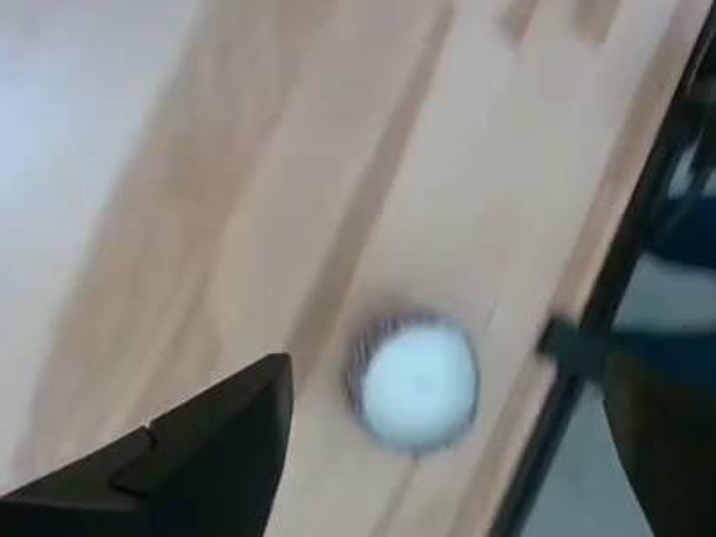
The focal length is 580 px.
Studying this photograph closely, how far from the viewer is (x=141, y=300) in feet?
0.812

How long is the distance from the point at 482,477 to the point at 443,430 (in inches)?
2.53

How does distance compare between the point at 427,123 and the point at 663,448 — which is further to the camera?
the point at 427,123

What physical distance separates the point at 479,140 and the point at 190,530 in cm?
25.5

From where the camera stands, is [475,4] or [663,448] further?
[475,4]

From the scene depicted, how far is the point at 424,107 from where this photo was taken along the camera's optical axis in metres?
0.280

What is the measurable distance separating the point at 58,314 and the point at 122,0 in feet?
0.421

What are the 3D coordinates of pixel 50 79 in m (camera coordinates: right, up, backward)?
(-0.119, 0.073, -0.234)

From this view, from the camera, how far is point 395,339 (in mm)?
251

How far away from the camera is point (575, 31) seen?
30.3 centimetres

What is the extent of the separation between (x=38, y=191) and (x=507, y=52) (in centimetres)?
22.3

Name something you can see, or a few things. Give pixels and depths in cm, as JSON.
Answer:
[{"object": "loose tealight", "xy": [418, 386], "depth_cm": 25.5}]

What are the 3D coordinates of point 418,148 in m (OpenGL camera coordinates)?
(0.030, 0.058, -0.281)

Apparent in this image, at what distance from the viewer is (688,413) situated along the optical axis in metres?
0.077

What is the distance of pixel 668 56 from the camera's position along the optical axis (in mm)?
321

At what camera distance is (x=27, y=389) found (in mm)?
237

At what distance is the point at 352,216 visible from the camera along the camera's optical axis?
10.73 inches

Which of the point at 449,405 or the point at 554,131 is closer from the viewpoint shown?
the point at 449,405
